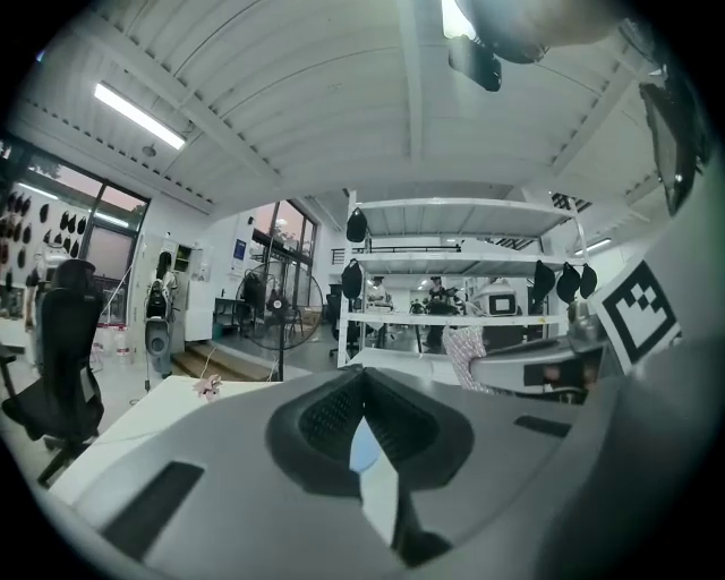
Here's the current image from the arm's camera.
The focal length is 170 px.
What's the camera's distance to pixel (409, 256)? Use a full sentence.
The camera sees pixel (409, 256) at a depth of 1.104 m.
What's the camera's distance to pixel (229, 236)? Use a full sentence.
The camera sees pixel (229, 236) at a depth of 3.071 m.
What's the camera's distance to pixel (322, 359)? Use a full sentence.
The camera sees pixel (322, 359) at a depth of 2.328 m.
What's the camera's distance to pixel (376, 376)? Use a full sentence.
The camera sees pixel (376, 376) at a depth of 0.096 m.
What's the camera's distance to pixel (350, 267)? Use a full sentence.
The camera sees pixel (350, 267) at a depth of 1.143 m.
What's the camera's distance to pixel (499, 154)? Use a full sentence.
The camera sees pixel (499, 154) at a depth of 1.320 m.
